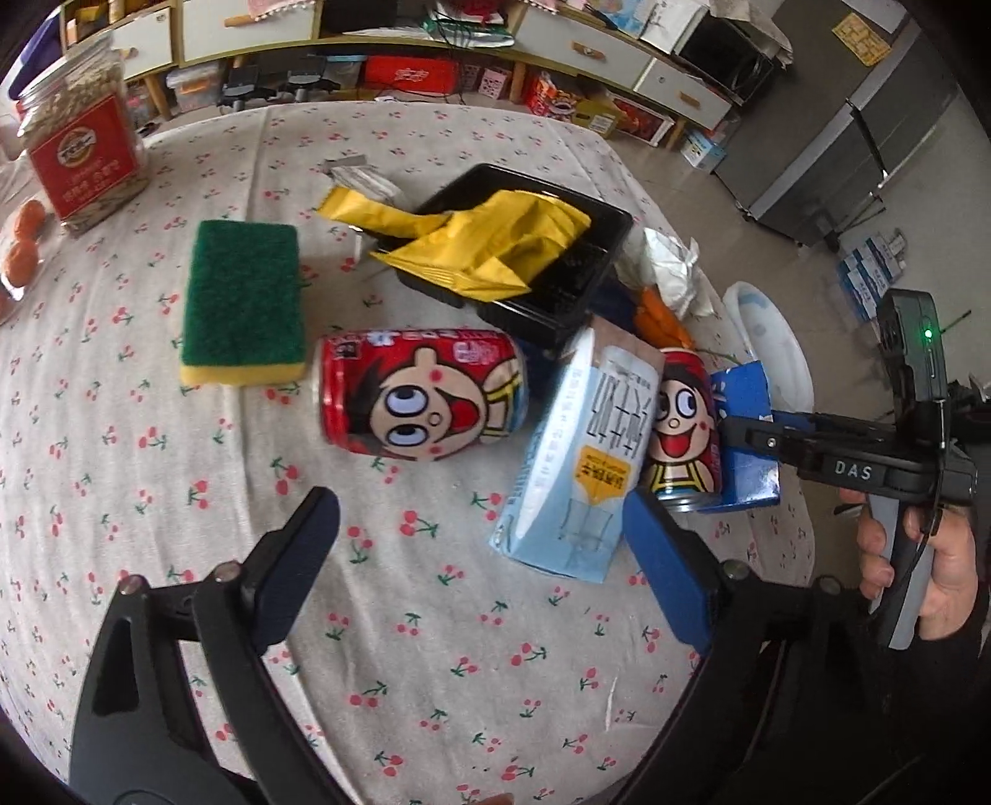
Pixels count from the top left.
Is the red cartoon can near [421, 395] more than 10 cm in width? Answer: no
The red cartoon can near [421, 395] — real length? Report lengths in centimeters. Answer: 8.4
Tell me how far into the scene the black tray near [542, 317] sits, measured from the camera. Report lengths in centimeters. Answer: 16.4
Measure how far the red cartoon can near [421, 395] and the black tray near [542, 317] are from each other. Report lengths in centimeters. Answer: 6.3
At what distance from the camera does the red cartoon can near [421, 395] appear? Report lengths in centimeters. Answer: 14.8
